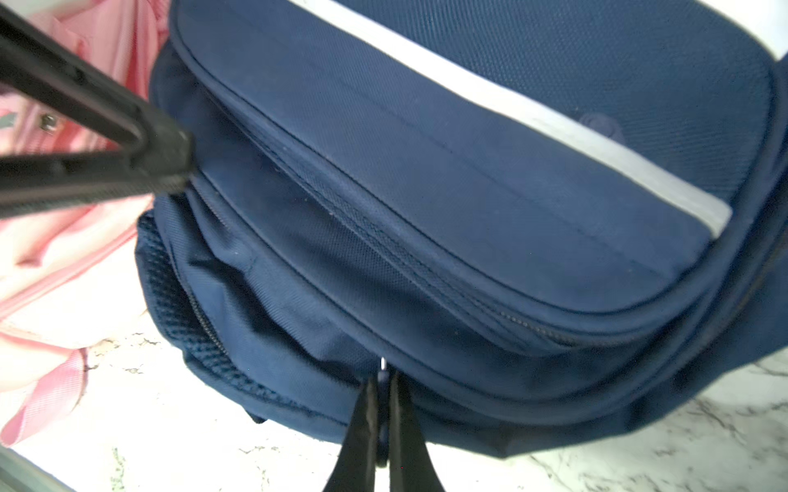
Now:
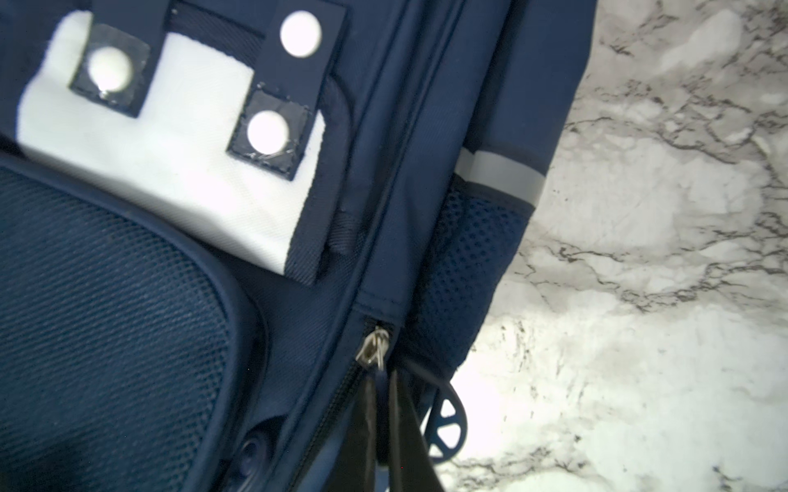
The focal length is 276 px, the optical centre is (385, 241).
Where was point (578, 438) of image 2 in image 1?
out of view
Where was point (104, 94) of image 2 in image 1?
out of view
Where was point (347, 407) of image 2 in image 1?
moved
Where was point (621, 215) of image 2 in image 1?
out of view
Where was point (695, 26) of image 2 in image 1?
out of view
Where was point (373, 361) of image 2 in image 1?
moved
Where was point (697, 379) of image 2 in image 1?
out of view
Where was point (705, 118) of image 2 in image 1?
out of view
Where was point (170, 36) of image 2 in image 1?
out of view
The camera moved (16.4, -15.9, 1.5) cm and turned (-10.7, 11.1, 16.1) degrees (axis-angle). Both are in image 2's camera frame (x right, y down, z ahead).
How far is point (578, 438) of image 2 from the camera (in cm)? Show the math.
Match in image 1: out of view, so can't triangulate
Depth by eye ≈ 14.2 cm
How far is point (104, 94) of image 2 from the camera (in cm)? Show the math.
Match in image 1: out of view, so can't triangulate
Depth by eye ≈ 9.5 cm
